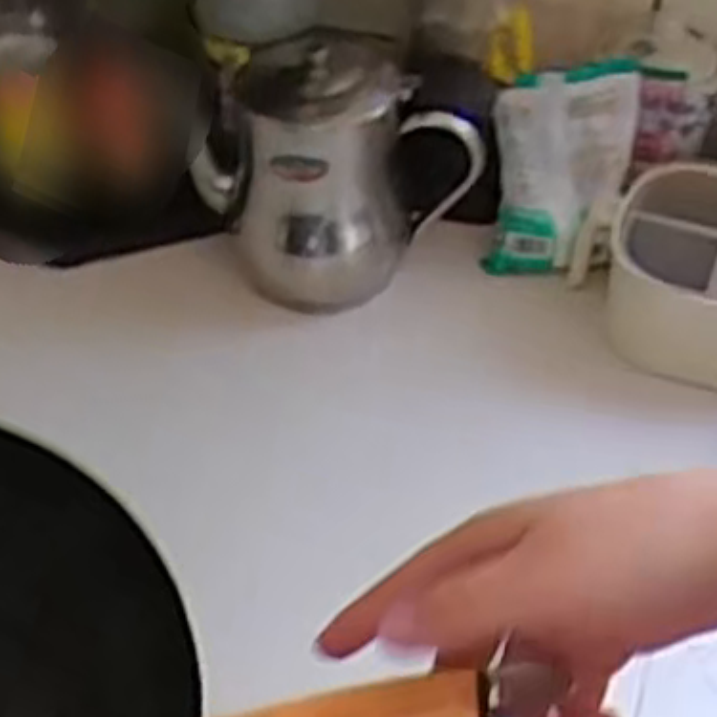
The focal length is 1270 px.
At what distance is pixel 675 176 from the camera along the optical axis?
0.858 m

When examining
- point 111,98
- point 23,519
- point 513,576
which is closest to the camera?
point 513,576

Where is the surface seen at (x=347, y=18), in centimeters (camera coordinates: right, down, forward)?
(-0.9, -26.8, 100.0)

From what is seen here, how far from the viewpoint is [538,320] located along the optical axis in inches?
36.37

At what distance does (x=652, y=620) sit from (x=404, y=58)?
2.034 ft

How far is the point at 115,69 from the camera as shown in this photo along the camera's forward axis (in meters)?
0.846

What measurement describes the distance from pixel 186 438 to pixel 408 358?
0.601 feet

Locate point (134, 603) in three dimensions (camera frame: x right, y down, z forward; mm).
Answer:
(-93, 101, 527)

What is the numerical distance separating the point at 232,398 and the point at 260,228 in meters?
0.175

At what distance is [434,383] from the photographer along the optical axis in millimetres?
941

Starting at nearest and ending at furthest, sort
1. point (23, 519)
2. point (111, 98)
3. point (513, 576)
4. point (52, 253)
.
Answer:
1. point (513, 576)
2. point (23, 519)
3. point (111, 98)
4. point (52, 253)

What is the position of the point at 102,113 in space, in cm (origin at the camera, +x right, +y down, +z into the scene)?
(-17.4, -16.6, 86.1)

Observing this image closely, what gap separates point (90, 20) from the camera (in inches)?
32.46

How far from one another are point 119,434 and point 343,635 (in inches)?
21.11

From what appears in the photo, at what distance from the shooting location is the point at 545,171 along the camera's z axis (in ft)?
2.895

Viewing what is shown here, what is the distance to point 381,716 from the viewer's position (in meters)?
0.426

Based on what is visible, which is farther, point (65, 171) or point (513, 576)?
point (65, 171)

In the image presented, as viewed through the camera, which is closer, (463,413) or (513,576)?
(513,576)

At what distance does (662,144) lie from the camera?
2.907 feet

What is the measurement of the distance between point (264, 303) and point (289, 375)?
64 millimetres

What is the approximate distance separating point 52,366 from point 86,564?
1.371 ft

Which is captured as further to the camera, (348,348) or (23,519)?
(348,348)

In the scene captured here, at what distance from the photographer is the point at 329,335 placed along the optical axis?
2.978 ft
